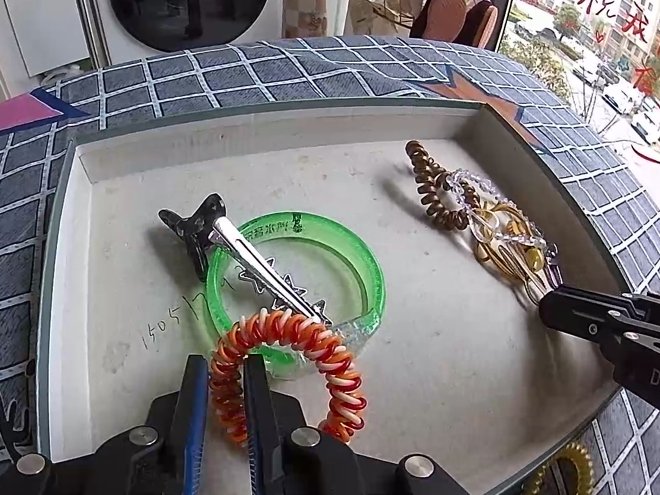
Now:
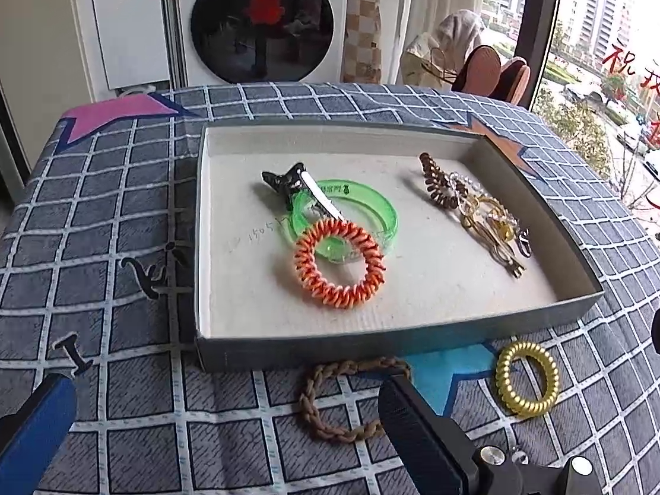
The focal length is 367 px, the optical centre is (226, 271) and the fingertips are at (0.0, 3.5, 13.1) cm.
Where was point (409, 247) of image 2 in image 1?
[401, 319]
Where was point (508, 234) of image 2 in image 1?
[537, 261]
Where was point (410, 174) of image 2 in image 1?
[394, 174]
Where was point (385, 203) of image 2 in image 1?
[361, 248]
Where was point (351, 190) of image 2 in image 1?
[305, 225]
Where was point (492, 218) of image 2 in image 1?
[515, 239]
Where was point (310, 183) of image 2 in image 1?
[231, 234]
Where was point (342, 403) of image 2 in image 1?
out of view
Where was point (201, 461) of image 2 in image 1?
out of view
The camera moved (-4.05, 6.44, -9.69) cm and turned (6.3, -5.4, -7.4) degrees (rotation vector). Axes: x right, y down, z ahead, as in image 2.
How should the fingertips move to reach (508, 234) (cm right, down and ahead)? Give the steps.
In image 1: (537, 261)
Lens distortion: too large to triangulate
Estimated depth ≈ 23.0 cm
Right of the camera ≈ 22.6 cm
Down from the camera ≈ -3.0 cm
From the fingertips = (right, down, depth) - fingertips = (22.6, -3.0, 23.0) - (0.0, 3.5, 13.1) = (22.6, -6.5, 9.9) cm
Between the fingers? no
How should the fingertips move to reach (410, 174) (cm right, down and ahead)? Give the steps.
In image 1: (394, 174)
Lens distortion: too large to triangulate
Estimated depth ≈ 29.3 cm
Right of the camera ≈ 16.6 cm
Down from the camera ≈ -8.8 cm
From the fingertips = (right, down, depth) - fingertips = (16.6, -8.8, 29.3) - (0.0, 3.5, 13.1) = (16.6, -12.3, 16.2) cm
Between the fingers? no
